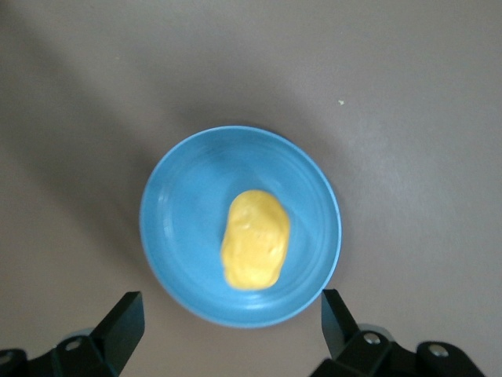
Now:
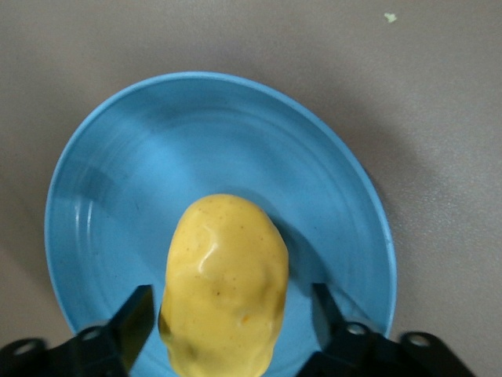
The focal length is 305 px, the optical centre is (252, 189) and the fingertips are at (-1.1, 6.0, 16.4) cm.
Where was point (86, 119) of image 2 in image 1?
[172, 149]
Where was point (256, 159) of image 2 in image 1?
[269, 171]
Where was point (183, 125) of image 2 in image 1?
[227, 151]
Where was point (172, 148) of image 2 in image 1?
[219, 164]
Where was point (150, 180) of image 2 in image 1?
[204, 182]
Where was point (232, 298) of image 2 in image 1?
[264, 239]
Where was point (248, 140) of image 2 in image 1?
[265, 161]
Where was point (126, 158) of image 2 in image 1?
[191, 168]
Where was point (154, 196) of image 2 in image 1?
[206, 192]
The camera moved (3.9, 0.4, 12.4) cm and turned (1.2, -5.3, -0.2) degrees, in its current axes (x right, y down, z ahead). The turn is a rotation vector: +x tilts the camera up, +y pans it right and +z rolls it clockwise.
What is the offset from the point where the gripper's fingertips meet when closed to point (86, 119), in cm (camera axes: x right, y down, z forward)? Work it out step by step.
In image 1: (172, 149)
Lens distortion: small
Corrected for the turn = (172, 149) rotated by (-1.2, 5.3, 0.2) degrees = (202, 156)
Parallax in x = 202 − 86 = 116 px
Pixels from centre = 202 − 252 = -50 px
Depth = (focal length × move right − pixels from centre × move ahead) ÷ parallax = (305 × 3.9 − (-50) × 12.4) ÷ 116 = (1189.5 − (-620)) ÷ 116 = 1809.5 ÷ 116 = 15.6 cm
Right of the camera = (x − centre x) × depth ÷ focal length = (86 − 252) × 15.6 ÷ 305 = -8.5 cm
Down from the camera = (y − centre y) × depth ÷ focal length = (119 − 189) × 15.6 ÷ 305 = -3.6 cm
From the fingertips = (right, down, depth) − fingertips = (-8.5, -3.6, 15.6) − (-1.1, 6.0, 16.4) = (-7.4, -9.6, -0.8) cm
Between the fingers? no
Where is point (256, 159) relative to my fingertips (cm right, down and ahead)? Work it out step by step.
In image 1: (269, 171)
Lens distortion: small
Corrected for the turn = (269, 171) rotated by (-1.2, 5.3, 0.2) degrees = (298, 177)
Parallax in x = 298 − 256 = 42 px
Pixels from centre = 298 − 252 = 46 px
Depth = (focal length × move right − pixels from centre × move ahead) ÷ parallax = (305 × 3.9 − 46 × 12.4) ÷ 42 = (1189.5 − 570.4) ÷ 42 = 619.1 ÷ 42 = 14.7 cm
Right of the camera = (x − centre x) × depth ÷ focal length = (256 − 252) × 14.7 ÷ 305 = 0.2 cm
Down from the camera = (y − centre y) × depth ÷ focal length = (159 − 189) × 14.7 ÷ 305 = -1.4 cm
From the fingertips = (right, down, depth) − fingertips = (0.2, -1.4, 14.7) − (-1.1, 6.0, 16.4) = (1.3, -7.4, -1.7) cm
Between the fingers? no
